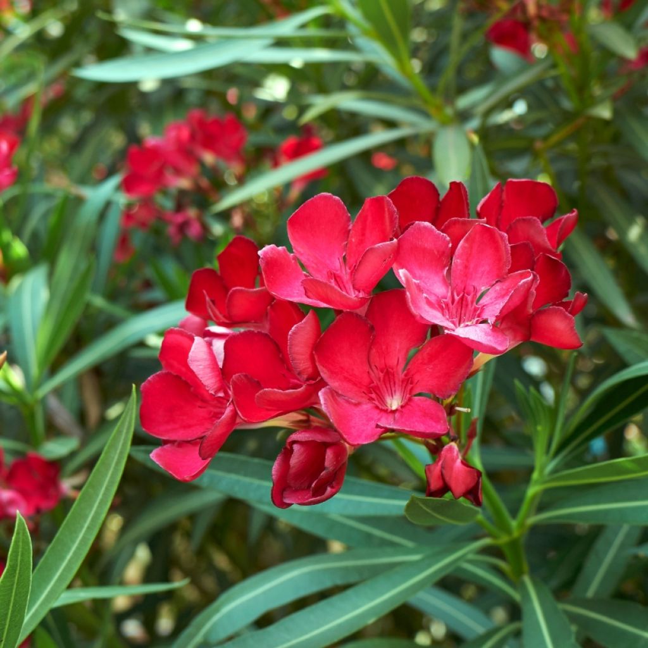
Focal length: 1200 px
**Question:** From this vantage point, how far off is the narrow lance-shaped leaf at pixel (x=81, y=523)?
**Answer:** approximately 0.426 metres

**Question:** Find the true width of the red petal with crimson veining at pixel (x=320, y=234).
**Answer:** approximately 0.020 metres

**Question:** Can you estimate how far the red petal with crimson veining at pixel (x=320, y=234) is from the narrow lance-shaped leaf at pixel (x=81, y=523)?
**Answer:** approximately 0.136 metres

